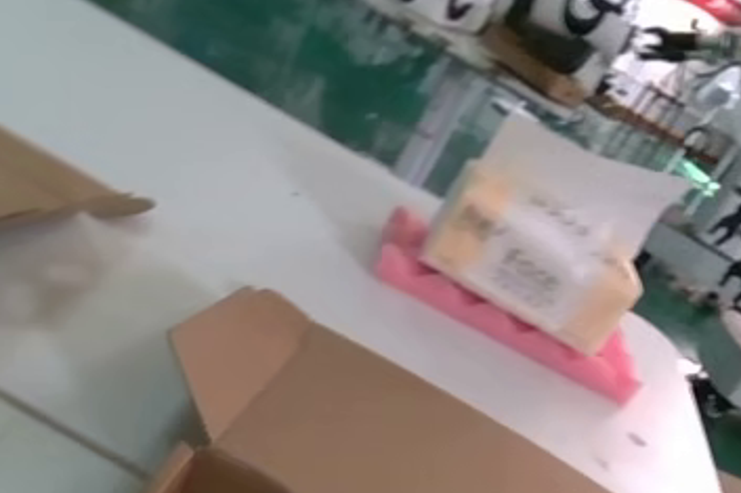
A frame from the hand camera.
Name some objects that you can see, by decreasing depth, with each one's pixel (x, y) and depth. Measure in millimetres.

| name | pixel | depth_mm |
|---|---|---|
| brown cardboard box | [498, 38] | 1898 |
| pink plastic tray | [609, 372] | 645 |

